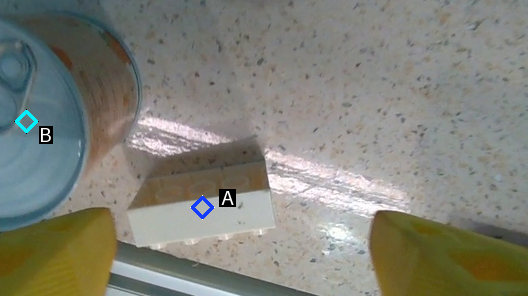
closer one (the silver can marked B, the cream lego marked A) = The silver can.
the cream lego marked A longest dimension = 6.3 centimeters.
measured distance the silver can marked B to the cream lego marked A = 7.7 centimeters.
